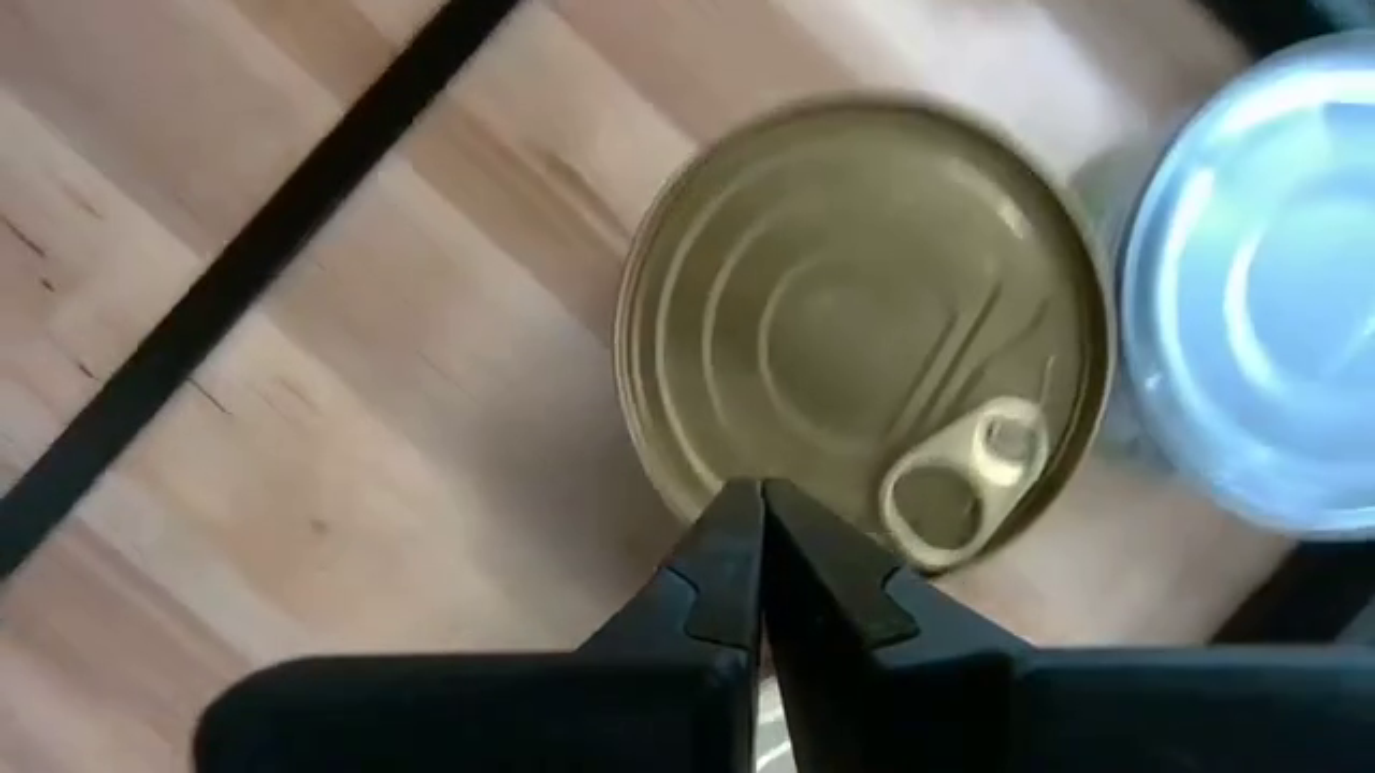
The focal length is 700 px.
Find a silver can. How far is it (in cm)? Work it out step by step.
Pixel: (1268, 303)
Opposite edges: (1247, 71), (1247, 518)
Apparent size = 518 - 71 = 447 px
Real size ≈ 8.1 cm
Distance = focal length * real size / apparent size = 700 * 8.1 / 447 = 12.7 cm
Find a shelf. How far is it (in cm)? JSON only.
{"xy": [261, 282], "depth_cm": 14.6}
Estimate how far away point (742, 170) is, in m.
0.12
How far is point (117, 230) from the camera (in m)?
0.14
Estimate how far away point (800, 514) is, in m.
0.09
